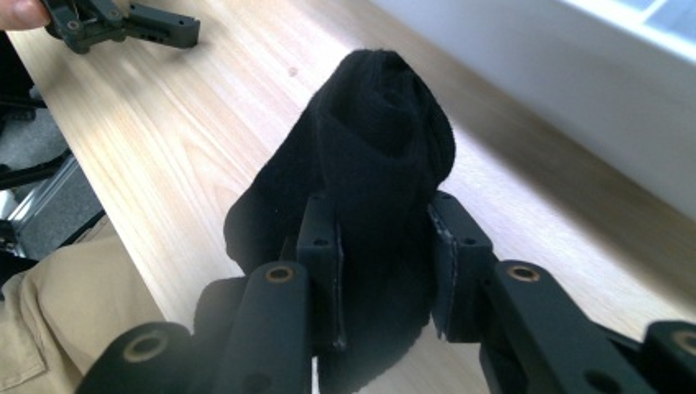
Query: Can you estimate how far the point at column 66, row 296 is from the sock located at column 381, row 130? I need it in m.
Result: 0.370 m
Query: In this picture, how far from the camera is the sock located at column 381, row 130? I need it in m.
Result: 0.082 m
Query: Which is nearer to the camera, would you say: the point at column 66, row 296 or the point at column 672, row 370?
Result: the point at column 672, row 370
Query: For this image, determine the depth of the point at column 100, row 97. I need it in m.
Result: 0.270 m
